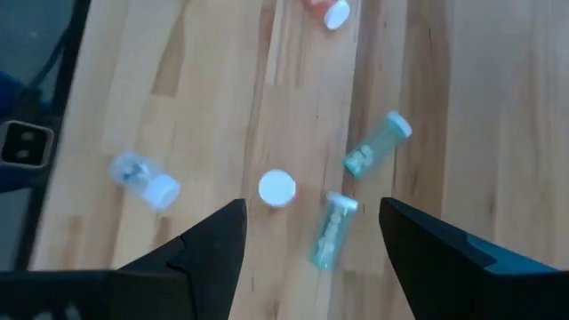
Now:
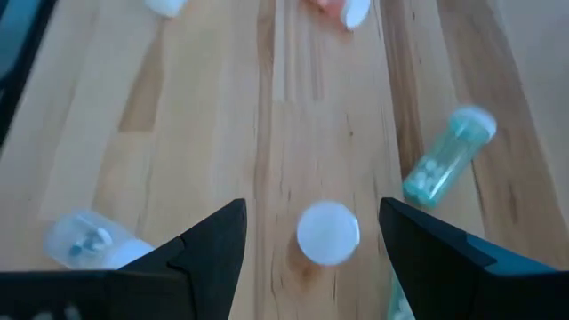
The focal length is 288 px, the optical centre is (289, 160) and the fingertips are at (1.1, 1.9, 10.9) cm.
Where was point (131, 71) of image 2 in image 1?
[160, 43]
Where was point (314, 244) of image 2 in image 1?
[271, 194]
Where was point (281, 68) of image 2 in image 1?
[274, 56]
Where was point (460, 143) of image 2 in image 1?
[387, 137]
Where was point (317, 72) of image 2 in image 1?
[301, 63]
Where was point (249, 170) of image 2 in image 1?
[242, 134]
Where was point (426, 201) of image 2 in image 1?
[356, 173]
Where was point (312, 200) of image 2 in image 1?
[281, 163]
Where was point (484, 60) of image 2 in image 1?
[428, 71]
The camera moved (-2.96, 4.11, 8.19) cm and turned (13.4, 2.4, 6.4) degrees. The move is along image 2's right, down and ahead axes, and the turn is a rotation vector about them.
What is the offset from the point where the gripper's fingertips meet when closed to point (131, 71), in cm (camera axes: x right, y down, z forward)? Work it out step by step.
In image 1: (160, 43)
Lens distortion: small
With the camera's turn undone = (160, 43) rotated by (-13.4, -2.4, -6.4) degrees = (145, 129)
Shift in y = 129 − 71 = 58 px
Pixels from centre = 129 − 160 = -31 px
Depth = (focal length × move down − pixels from centre × move ahead) ÷ shift = (288 × 4.11 − (-31) × 8.19) ÷ 58 = (1183.68 − (-253.89)) ÷ 58 = 1437.57 ÷ 58 = 24.8 cm
Right of the camera ≈ -13.9 cm
Down from the camera ≈ -7.7 cm
From the fingertips = (right, down, depth) − fingertips = (-13.9, -7.7, 24.8) − (1.1, 1.9, 10.9) = (-15.0, -9.6, 13.9) cm
Would the fingertips close on that exact spot? no
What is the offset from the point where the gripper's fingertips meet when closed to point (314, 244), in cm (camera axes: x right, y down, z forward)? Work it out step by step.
In image 1: (271, 194)
Lens distortion: small
With the camera's turn undone = (271, 194) rotated by (-13.4, -2.4, -6.4) degrees = (265, 268)
Shift in x = 265 − 314 = -49 px
Pixels from centre = 265 − 289 = -24 px
Depth = (focal length × move right − pixels from centre × move ahead) ÷ shift = (288 × (-2.96) − (-24) × 8.19) ÷ (-49) = (-852.48 − (-196.56)) ÷ (-49) = -655.92 ÷ (-49) = 13.4 cm
Right of the camera = (x − centre x) × depth ÷ focal length = (314 − 289) × 13.4 ÷ 288 = 1.2 cm
Down from the camera = (y − centre y) × depth ÷ focal length = (244 − 160) × 13.4 ÷ 288 = 3.9 cm
From the fingertips = (right, down, depth) − fingertips = (1.2, 3.9, 13.4) − (1.1, 1.9, 10.9) = (0.1, 2.0, 2.5) cm
Would the fingertips close on that exact spot? no
